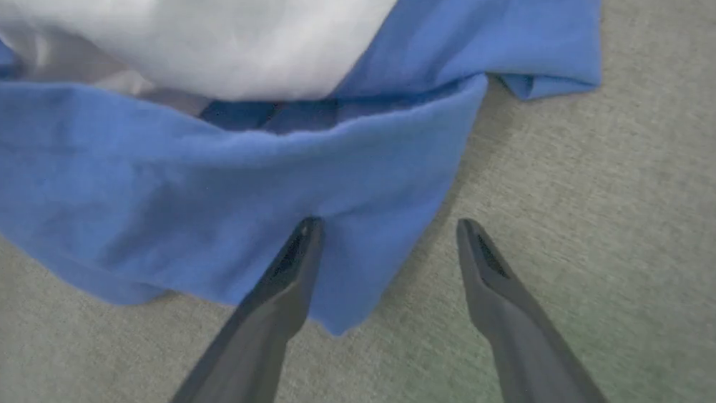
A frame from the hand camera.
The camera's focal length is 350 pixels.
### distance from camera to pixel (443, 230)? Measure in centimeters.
11.5 cm

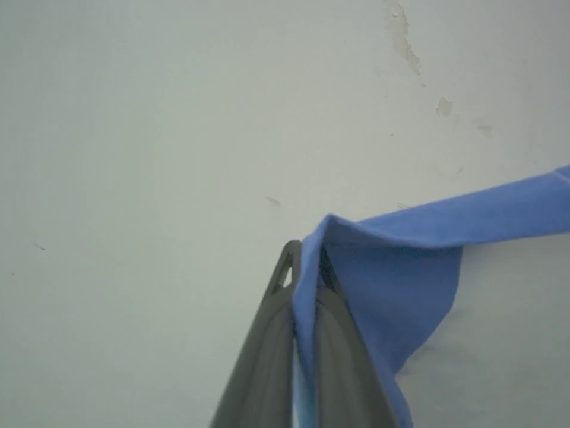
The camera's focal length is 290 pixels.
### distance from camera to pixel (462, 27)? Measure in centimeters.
19.1 cm

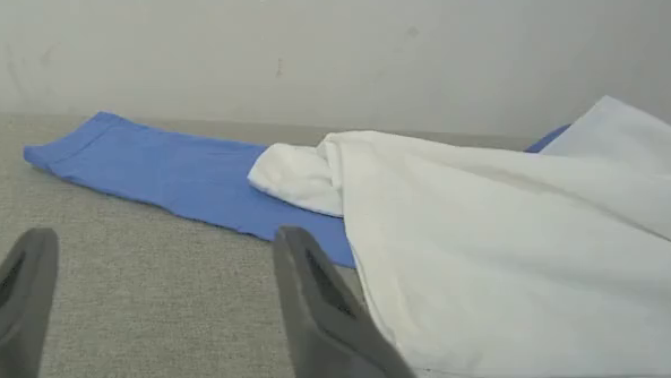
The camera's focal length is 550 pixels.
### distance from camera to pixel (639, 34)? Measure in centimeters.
67.5 cm

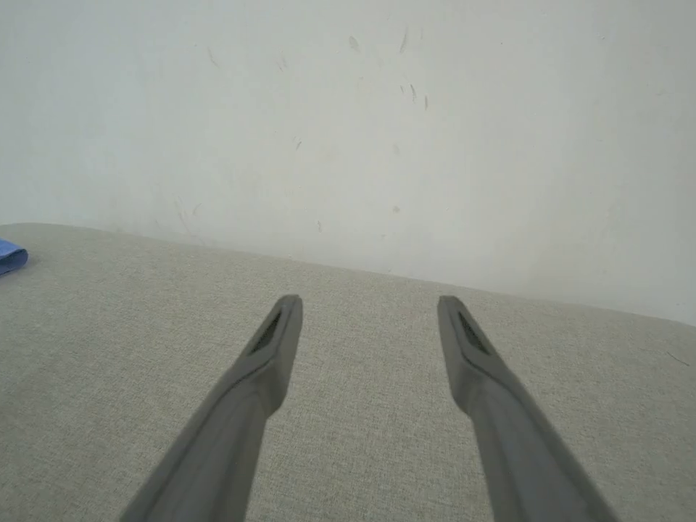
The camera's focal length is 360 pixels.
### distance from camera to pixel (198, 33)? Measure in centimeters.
52.9 cm

